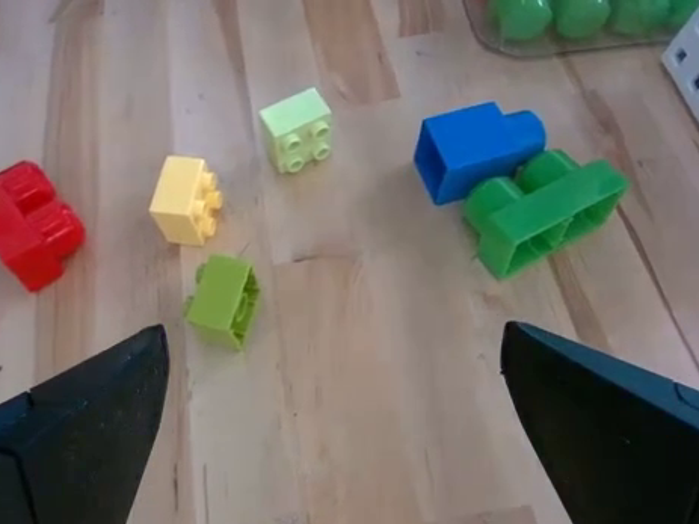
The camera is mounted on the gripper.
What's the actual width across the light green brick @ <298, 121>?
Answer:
0.03 m.
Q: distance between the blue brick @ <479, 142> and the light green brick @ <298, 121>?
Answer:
0.09 m.
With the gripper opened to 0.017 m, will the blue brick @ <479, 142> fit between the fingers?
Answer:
No.
